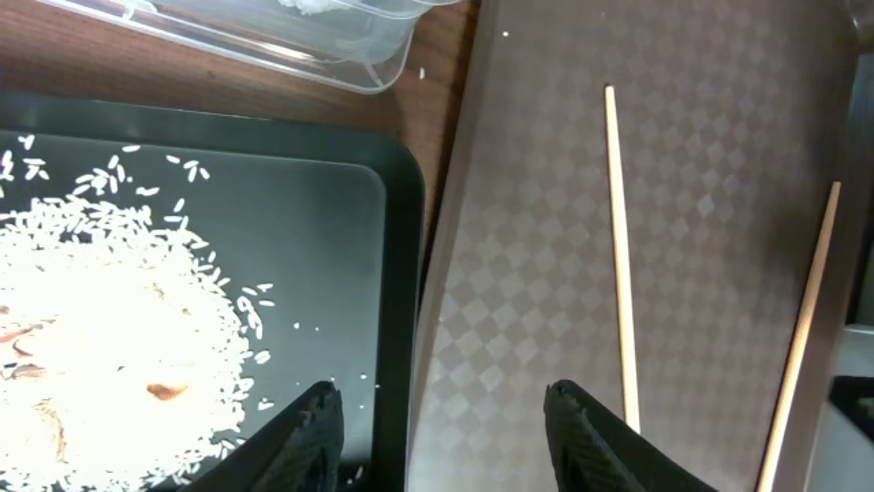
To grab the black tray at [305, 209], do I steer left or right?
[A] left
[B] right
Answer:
A
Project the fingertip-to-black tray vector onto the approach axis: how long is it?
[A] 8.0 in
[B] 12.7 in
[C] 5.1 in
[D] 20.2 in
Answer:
C
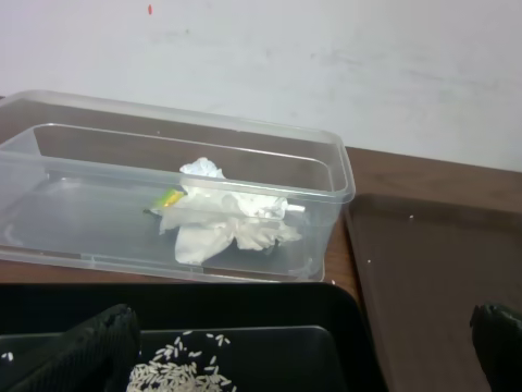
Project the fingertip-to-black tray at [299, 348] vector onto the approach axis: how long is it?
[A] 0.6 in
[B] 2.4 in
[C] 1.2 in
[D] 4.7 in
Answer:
D
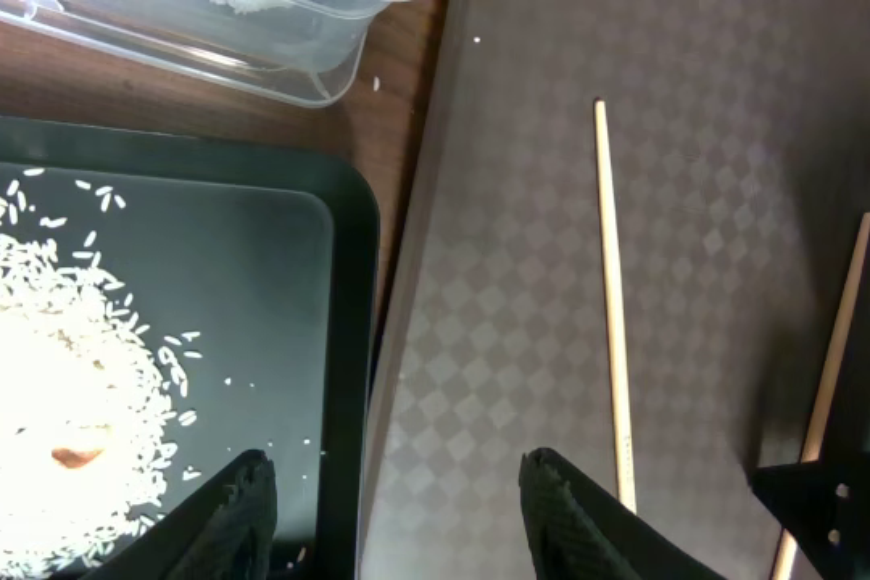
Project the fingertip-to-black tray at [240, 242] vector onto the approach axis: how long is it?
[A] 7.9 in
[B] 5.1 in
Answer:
B
